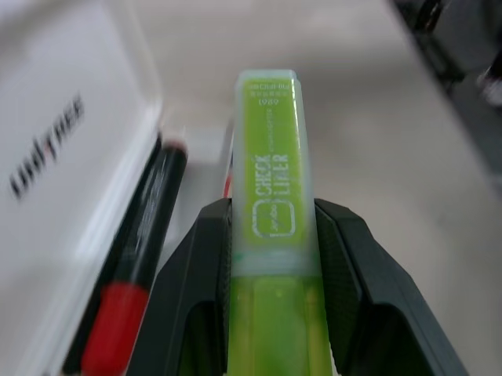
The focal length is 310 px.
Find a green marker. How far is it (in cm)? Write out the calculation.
Pixel: (273, 196)
Opposite edges: (232, 222), (315, 222)
Apparent size = 315 - 232 = 83 px
True size ≈ 2.2 cm
Depth = focal length × true size / apparent size = 310 × 2.2 / 83 = 8.2 cm
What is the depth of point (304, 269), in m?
0.078
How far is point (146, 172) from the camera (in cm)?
16.8
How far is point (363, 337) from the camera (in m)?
0.061
